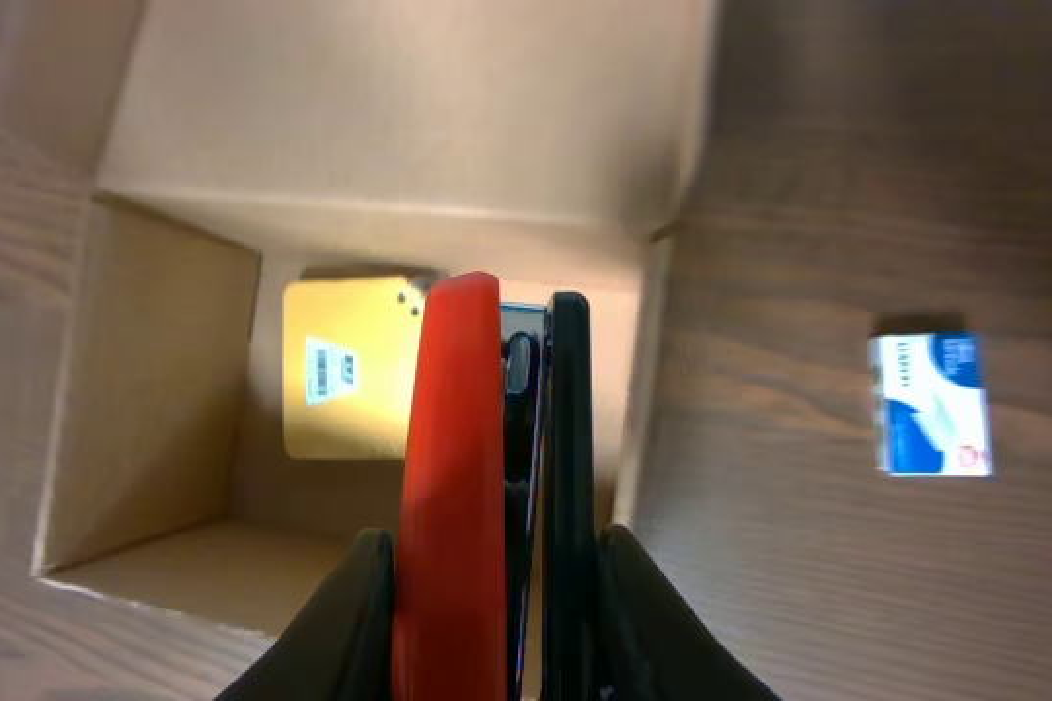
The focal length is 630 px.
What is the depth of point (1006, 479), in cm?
23.4
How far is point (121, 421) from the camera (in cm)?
23.4
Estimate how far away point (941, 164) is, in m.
0.246
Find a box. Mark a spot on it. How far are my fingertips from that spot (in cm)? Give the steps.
Where the fingertips would meet: pixel (485, 579), depth ≈ 9.5 cm
Box: pixel (928, 368), depth ≈ 22.9 cm
Forward = object depth − fingertip depth = 22.9 − 9.5 = 13.4 cm
Right of the fingertips ≈ 16.1 cm
Down from the fingertips ≈ -2.7 cm
Total distance = √(forward² + right² + down²) = √(13.4² + 16.1² + (-2.7)²) = 21.1 cm
